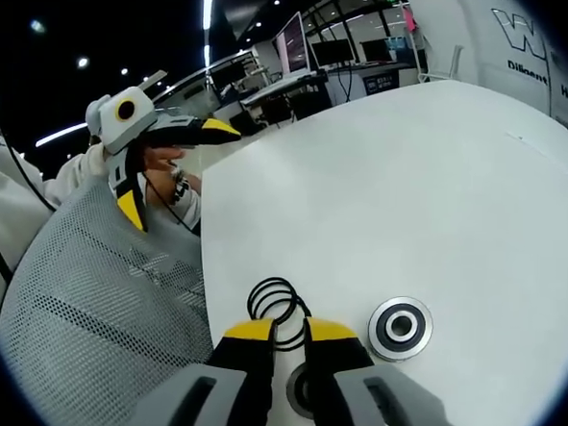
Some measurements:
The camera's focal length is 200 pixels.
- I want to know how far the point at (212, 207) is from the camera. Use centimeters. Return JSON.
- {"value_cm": 32.8}
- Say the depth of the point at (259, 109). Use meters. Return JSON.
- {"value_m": 3.657}
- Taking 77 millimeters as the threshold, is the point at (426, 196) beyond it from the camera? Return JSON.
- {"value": true}
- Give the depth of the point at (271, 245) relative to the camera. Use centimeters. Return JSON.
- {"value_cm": 21.1}
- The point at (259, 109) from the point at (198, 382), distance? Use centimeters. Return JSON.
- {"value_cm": 421.2}
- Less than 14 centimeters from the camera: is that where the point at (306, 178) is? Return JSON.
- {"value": false}
